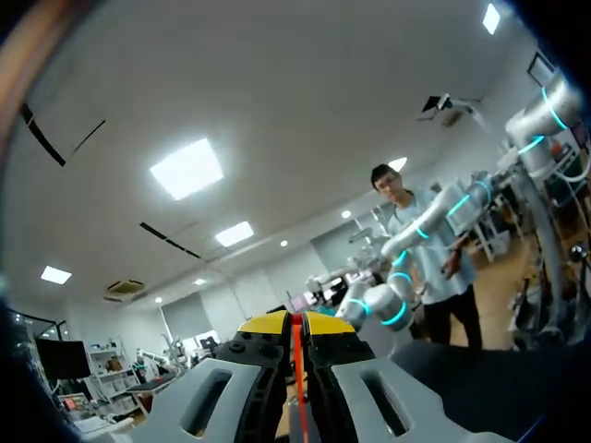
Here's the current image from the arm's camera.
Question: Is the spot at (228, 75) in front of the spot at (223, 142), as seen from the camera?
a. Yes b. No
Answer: a

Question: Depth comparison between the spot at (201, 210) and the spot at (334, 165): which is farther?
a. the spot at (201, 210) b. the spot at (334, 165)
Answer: b

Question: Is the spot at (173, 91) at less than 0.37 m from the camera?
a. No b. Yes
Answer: a

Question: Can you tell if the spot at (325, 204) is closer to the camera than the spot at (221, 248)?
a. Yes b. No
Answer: b

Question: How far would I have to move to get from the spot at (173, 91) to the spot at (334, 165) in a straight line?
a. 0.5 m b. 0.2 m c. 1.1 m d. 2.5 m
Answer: d

